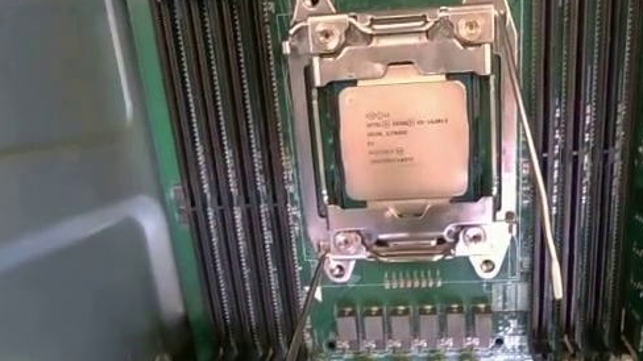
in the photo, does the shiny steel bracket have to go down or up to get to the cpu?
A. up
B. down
B

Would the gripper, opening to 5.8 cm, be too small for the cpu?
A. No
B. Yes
A

